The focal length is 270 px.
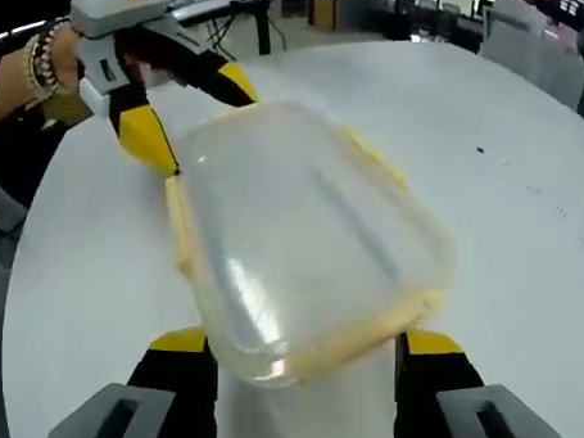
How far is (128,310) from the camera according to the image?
0.553ft

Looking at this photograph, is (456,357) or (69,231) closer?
(456,357)

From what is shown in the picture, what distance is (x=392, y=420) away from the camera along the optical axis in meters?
0.112

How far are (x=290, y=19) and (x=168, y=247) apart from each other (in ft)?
19.740

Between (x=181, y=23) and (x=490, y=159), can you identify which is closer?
(x=490, y=159)

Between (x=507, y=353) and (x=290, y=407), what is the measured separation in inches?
5.66

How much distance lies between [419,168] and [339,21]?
16.594ft

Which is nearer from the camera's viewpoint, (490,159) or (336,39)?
(490,159)

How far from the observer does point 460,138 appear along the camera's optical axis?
0.923 feet

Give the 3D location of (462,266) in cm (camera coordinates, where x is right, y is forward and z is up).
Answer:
(12.5, 17.0, -3.6)

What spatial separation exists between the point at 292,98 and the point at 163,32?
0.747 ft

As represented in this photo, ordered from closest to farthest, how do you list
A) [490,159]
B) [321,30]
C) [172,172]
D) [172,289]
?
1. [172,172]
2. [172,289]
3. [490,159]
4. [321,30]

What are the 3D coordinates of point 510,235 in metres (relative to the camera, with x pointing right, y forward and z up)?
(0.190, 0.182, -0.016)

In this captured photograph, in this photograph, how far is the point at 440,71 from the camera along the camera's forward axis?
18.25 inches

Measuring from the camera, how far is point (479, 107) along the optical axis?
34.4 centimetres

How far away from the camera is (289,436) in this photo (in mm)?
113

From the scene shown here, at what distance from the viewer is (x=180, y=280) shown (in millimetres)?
184

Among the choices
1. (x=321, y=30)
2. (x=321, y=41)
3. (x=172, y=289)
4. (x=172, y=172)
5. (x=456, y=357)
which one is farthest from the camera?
(x=321, y=30)

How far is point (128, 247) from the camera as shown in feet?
0.681

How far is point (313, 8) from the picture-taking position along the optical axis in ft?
12.800

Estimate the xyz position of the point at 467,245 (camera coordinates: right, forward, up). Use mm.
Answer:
(138, 182, -22)

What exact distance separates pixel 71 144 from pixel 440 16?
5.423 meters

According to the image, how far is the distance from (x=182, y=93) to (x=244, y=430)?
50.5 cm
